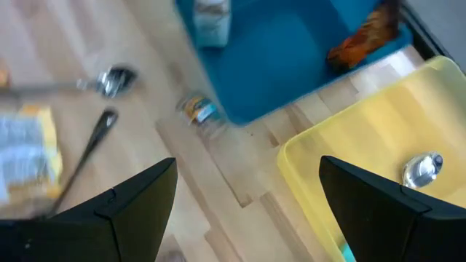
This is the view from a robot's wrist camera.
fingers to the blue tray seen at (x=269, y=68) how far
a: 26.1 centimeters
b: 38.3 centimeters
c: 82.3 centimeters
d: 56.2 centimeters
a: 26.1 centimeters

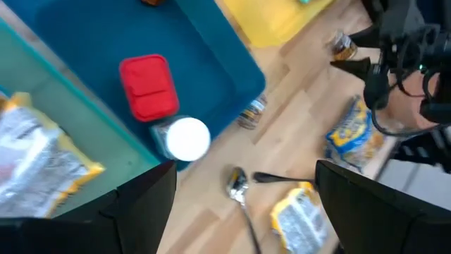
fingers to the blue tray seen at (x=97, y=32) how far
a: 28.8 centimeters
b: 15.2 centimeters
a: 28.8 centimeters

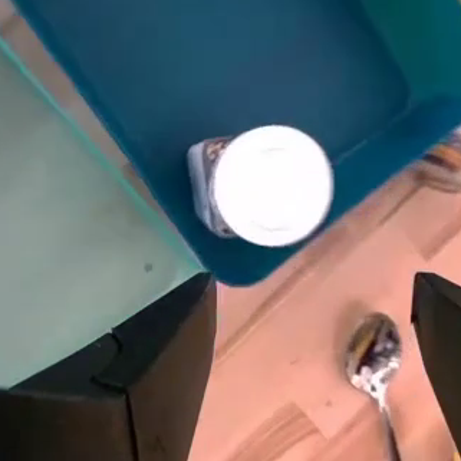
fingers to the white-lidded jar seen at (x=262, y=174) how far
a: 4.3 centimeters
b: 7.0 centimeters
b: 7.0 centimeters

